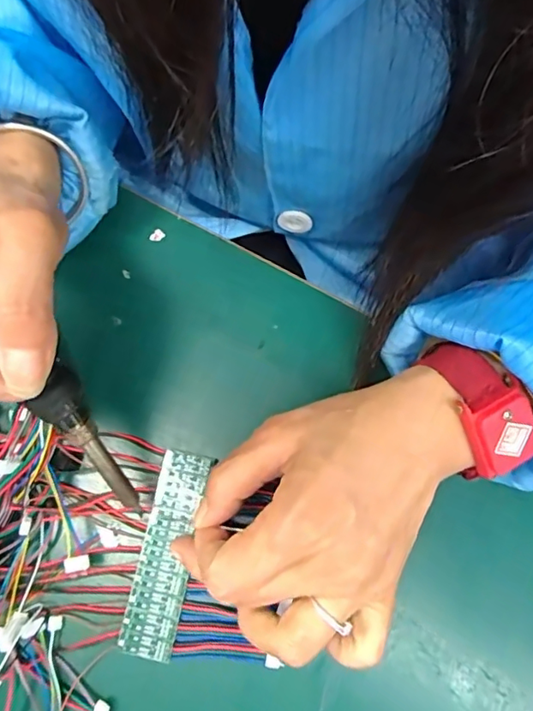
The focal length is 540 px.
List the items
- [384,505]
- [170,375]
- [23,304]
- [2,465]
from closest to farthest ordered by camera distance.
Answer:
[23,304], [384,505], [2,465], [170,375]

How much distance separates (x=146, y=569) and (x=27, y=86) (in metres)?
0.227

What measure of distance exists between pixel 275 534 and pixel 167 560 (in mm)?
86

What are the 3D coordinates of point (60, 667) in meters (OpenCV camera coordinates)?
(-0.097, 0.147, 0.254)

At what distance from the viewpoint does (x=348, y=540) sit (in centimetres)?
20.9

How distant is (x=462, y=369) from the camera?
239mm

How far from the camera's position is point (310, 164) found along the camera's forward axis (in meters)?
0.243

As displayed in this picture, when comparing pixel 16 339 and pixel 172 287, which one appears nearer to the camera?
pixel 16 339

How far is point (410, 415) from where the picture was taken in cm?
23.0

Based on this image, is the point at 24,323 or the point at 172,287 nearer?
the point at 24,323

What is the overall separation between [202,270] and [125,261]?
44mm

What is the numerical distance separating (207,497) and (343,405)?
2.89 inches

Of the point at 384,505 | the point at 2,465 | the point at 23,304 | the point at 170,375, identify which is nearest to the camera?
the point at 23,304

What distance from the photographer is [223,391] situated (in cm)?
29.3

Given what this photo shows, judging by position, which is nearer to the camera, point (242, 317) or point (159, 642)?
point (159, 642)

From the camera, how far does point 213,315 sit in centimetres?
30.8

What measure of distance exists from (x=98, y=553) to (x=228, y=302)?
14.8cm

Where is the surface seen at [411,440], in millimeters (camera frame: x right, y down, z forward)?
(61, 36, 227)

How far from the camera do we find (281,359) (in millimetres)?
292

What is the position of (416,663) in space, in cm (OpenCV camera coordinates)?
(7.1, 14.6, 25.7)

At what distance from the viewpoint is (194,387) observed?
0.969ft

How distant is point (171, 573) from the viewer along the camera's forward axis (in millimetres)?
264

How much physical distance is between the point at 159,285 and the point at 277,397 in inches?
3.76
